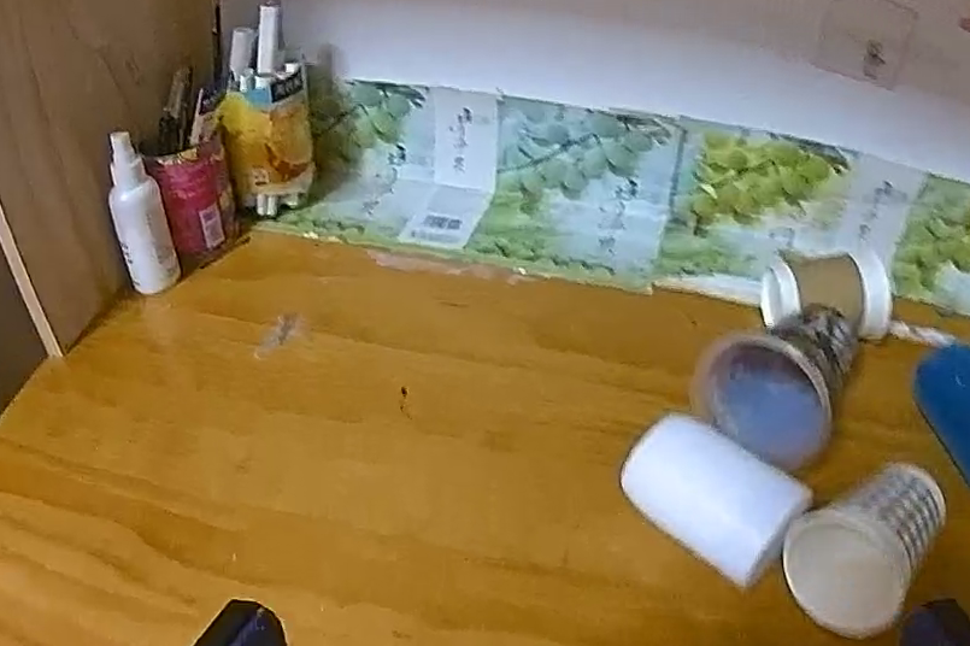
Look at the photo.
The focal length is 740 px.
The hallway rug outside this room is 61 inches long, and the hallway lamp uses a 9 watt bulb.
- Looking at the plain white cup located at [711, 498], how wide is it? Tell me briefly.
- Approximately 59 mm.
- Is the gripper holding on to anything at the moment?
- No, the dark tips at the bottom edge don't appear to be holding anything.
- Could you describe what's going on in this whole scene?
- A wooden desk has several cups lying on their sides toward the right, with a blue object at the right edge. At the back left stand a white spray bottle and two colourful containers filled with pens and similar items. Green sheets printed with fruit run along the bottom of the white wall behind.
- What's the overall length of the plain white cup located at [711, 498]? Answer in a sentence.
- It measures roughly 92 mm.
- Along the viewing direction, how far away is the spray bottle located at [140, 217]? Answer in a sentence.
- That's 464 mm.
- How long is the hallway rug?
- 61 inches
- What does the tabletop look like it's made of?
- Wood
